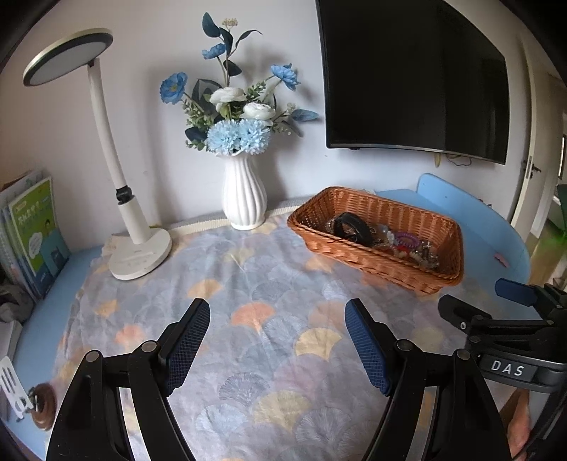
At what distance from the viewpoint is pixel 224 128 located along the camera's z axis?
0.32 m

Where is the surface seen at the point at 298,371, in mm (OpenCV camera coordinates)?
(23, 144, 212)

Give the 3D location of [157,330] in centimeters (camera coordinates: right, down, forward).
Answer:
(-17.4, 12.7, 26.0)

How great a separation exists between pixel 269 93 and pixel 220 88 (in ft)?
0.31

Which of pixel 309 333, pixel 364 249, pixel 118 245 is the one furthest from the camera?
pixel 118 245

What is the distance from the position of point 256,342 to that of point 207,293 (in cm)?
11.7

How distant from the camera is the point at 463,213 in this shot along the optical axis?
0.42 meters

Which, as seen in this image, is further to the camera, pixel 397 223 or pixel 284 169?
pixel 284 169

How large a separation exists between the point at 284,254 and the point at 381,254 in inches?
6.70

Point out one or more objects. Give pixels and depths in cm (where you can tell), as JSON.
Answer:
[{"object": "white desk lamp", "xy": [138, 255], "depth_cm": 38.1}, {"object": "brown wicker basket", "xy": [450, 227], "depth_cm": 31.5}, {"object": "black watch band", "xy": [351, 225]}]

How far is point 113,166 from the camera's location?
1.033 ft

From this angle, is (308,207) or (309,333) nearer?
(309,333)

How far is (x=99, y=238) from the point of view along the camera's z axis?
465mm

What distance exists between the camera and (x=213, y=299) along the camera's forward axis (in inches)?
12.12

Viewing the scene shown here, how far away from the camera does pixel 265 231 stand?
445 millimetres

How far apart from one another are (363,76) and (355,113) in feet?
0.28

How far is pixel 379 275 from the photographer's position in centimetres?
31.3

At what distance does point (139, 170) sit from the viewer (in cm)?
41.4
